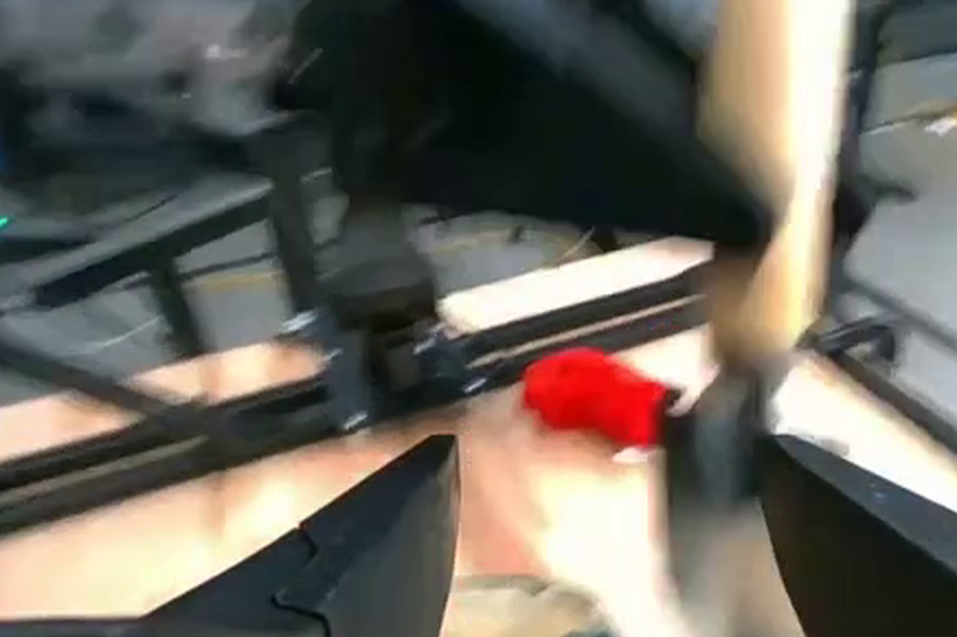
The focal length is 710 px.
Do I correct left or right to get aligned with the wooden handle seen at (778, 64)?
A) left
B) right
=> B)
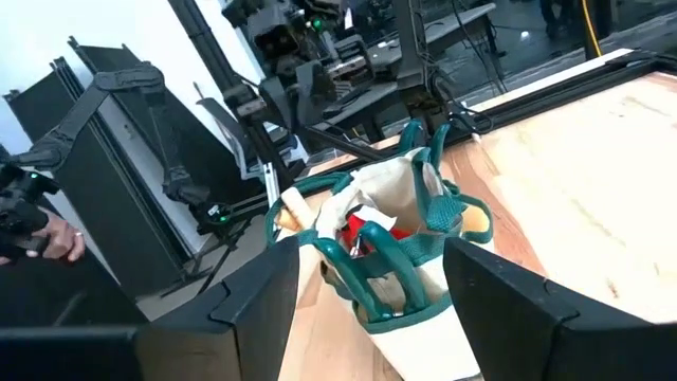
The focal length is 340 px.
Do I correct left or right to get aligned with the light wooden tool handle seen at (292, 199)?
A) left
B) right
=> A)
